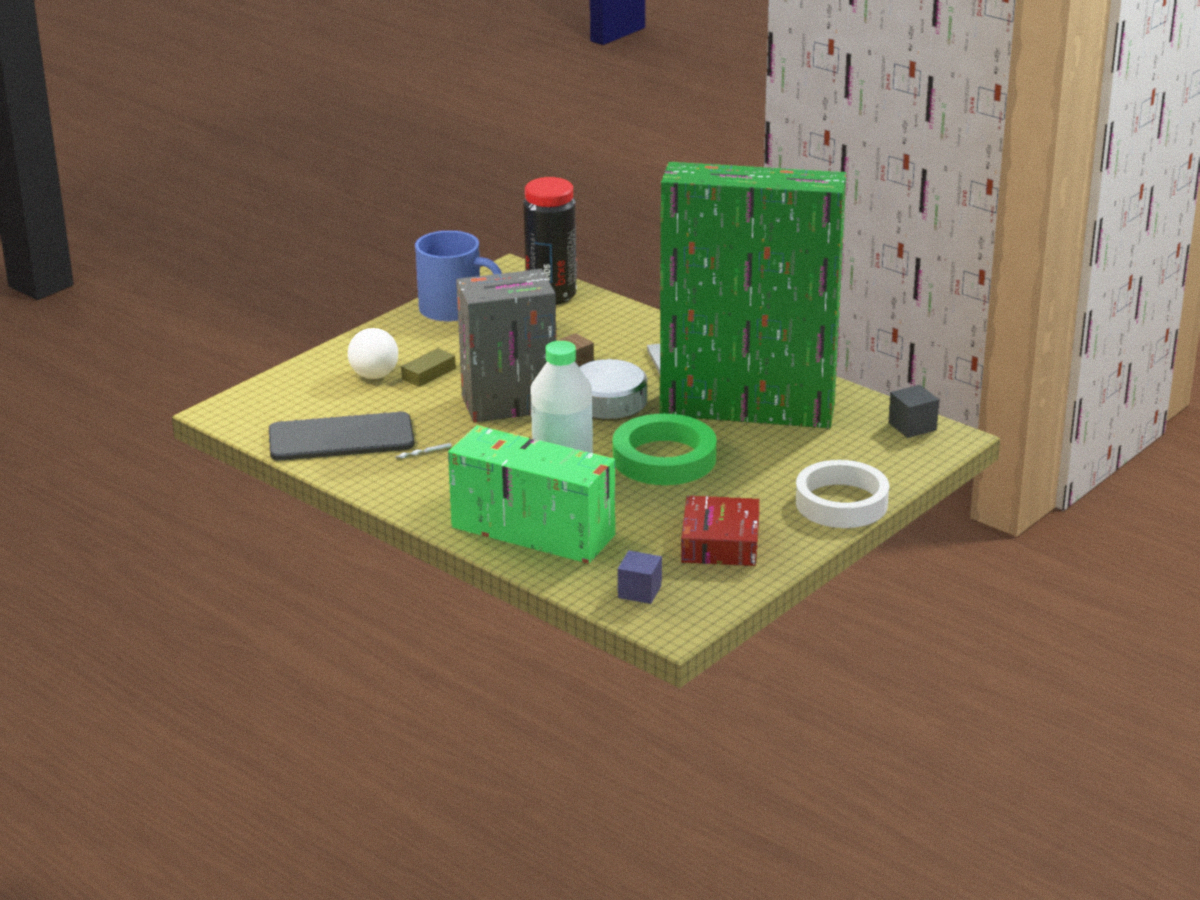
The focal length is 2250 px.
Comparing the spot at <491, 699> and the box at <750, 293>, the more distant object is the spot at <491, 699>.
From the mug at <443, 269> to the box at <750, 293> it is 0.4 m.
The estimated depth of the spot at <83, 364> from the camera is 4.2 m.
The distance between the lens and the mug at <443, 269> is 2.6 m.
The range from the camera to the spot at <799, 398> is 2.4 m.
